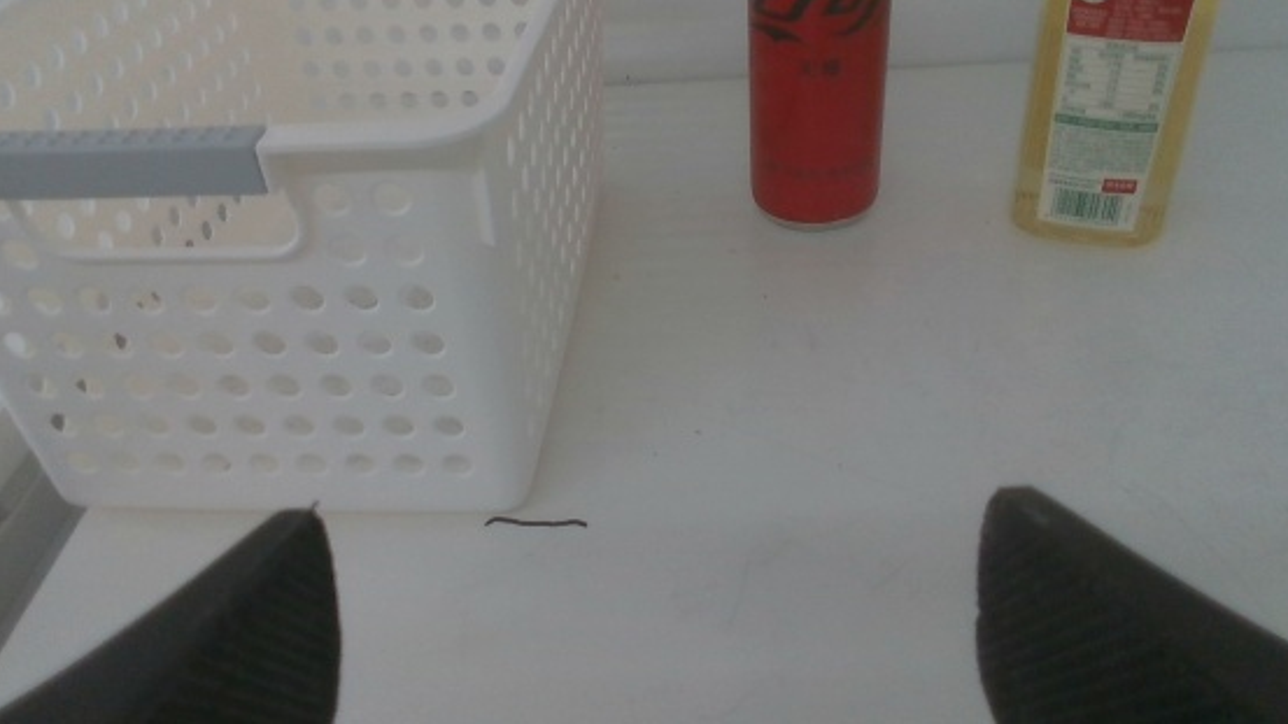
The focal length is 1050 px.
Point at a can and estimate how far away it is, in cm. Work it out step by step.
Pixel: (821, 59)
Edge pixels: (751, 55), (886, 55)
Size in the image = 886 - 751 = 135 px
True size ≈ 5.3 cm
Distance = focal length · true size / size in the image = 1050 · 5.3 / 135 = 41.2 cm
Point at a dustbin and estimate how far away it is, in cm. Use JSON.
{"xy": [278, 329], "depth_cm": 29.1}
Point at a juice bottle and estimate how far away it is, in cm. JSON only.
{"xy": [1112, 84], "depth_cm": 38.4}
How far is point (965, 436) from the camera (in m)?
0.351
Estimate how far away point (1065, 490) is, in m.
0.327
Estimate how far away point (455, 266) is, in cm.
27.4
